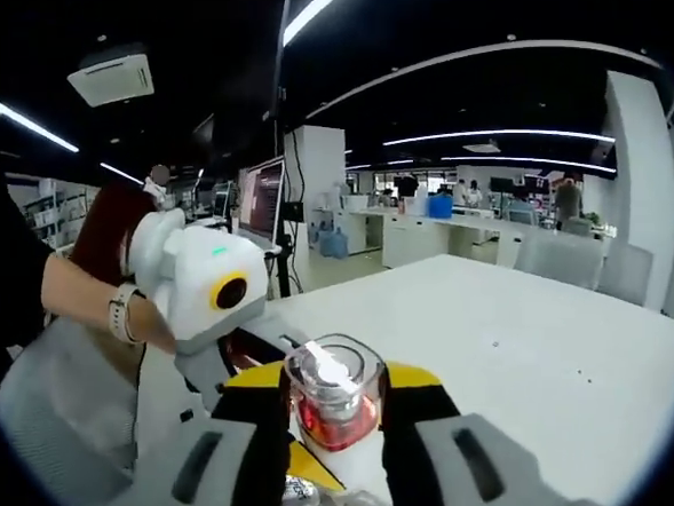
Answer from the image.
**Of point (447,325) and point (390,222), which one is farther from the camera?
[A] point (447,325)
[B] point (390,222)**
[B]

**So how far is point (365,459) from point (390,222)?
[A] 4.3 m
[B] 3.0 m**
[B]

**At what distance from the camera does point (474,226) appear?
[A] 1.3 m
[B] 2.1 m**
[B]

